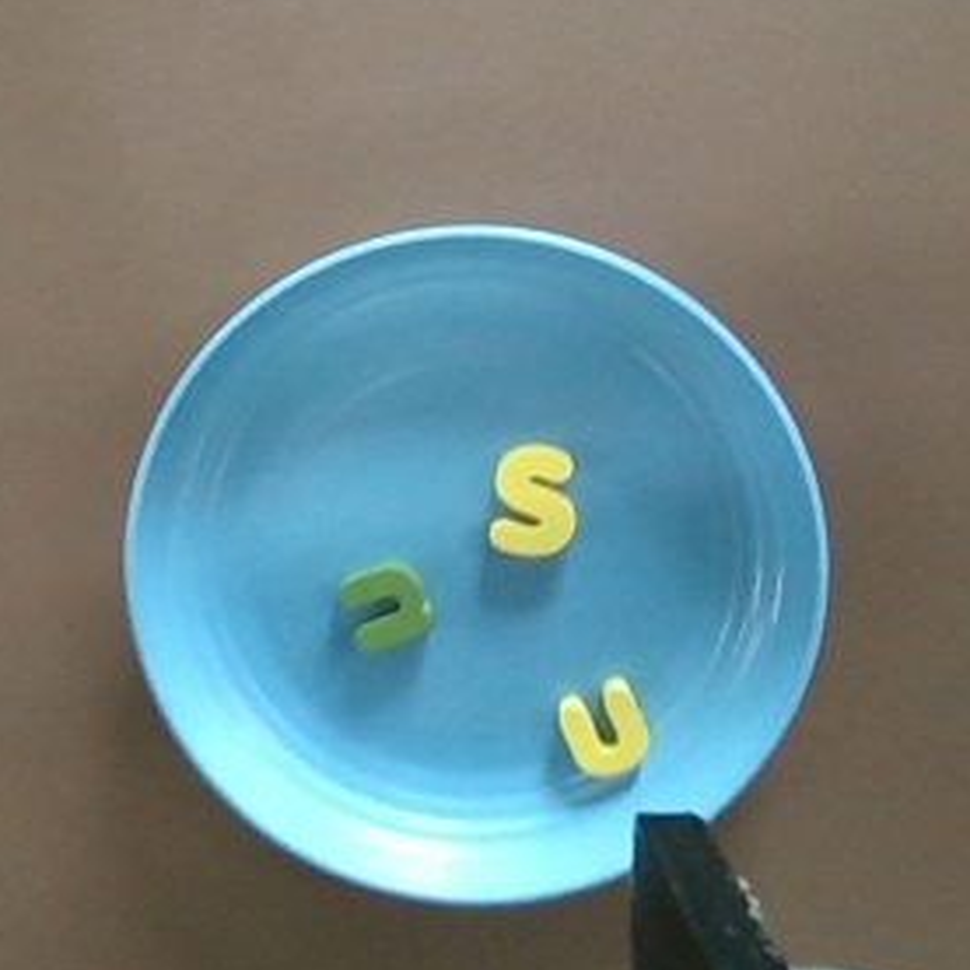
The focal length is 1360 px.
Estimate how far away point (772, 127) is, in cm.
38.3
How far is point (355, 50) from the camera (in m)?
0.390
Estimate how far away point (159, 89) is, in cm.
39.7
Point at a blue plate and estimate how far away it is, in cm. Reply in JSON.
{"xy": [330, 439], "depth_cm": 39.8}
